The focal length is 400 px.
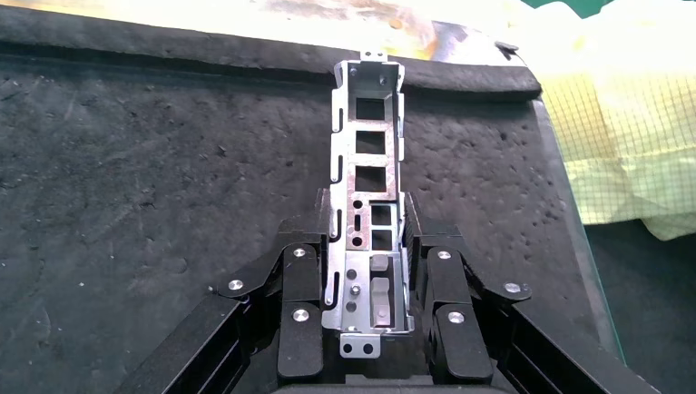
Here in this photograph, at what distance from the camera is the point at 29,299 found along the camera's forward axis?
139mm

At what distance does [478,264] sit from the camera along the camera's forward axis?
0.373 ft

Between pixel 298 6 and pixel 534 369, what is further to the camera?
pixel 298 6

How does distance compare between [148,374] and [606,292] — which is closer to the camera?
[148,374]

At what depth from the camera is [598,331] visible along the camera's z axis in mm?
184

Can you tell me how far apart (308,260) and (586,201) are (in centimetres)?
28.8

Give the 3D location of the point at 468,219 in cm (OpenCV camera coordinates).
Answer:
(5.9, 1.1, 19.4)

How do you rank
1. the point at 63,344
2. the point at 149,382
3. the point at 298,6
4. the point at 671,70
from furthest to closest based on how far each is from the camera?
the point at 671,70 → the point at 298,6 → the point at 63,344 → the point at 149,382

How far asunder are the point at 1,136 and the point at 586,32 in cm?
45.6

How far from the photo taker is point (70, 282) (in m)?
0.144

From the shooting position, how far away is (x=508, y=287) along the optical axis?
104 millimetres

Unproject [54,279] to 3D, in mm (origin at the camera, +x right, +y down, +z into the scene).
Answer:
(-108, 30, 144)

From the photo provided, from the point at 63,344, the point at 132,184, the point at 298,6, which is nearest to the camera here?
the point at 63,344

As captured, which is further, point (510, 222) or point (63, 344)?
point (510, 222)

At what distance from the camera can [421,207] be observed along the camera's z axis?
19.1cm

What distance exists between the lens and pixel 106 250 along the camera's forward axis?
0.499 ft

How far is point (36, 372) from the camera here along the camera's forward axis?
13.1 cm

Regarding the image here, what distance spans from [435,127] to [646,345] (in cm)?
23.4

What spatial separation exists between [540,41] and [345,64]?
270mm

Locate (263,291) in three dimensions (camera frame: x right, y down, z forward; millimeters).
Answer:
(-23, 25, 105)

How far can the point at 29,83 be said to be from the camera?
0.577 ft

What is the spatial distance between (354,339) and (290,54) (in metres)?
0.148

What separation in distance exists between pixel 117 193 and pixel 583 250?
0.223 meters
